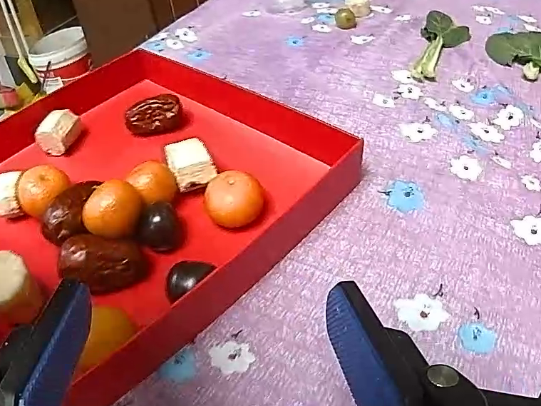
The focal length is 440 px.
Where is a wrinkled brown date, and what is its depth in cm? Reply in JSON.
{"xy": [107, 266], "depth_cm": 22.3}
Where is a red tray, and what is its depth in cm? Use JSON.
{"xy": [306, 163], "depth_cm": 28.8}
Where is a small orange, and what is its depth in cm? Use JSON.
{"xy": [40, 183], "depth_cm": 26.8}
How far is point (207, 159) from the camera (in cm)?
26.6
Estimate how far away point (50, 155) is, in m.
0.338
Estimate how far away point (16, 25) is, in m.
2.008
